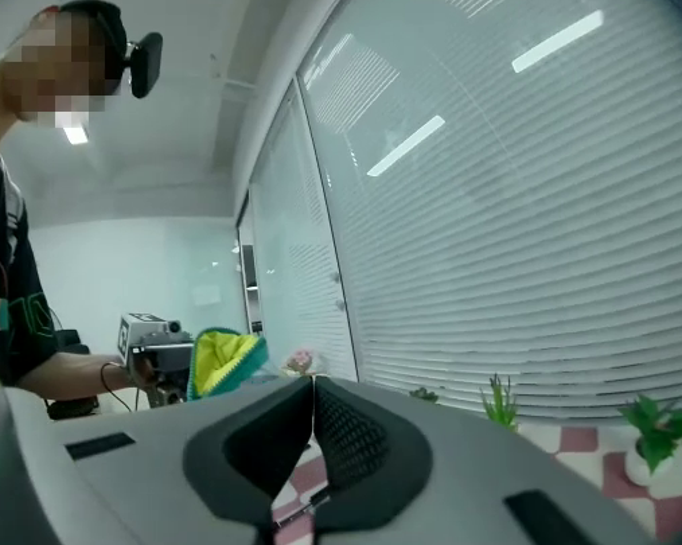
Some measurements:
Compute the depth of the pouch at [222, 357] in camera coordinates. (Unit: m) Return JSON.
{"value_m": 0.185}
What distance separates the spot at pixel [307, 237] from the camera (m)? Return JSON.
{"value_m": 0.896}
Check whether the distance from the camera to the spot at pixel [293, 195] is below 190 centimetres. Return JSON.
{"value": true}
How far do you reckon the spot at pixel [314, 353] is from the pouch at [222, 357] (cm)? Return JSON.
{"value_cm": 76.9}
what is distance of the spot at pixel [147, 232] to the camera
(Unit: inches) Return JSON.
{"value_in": 67.5}
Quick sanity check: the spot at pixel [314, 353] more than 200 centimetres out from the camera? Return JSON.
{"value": false}
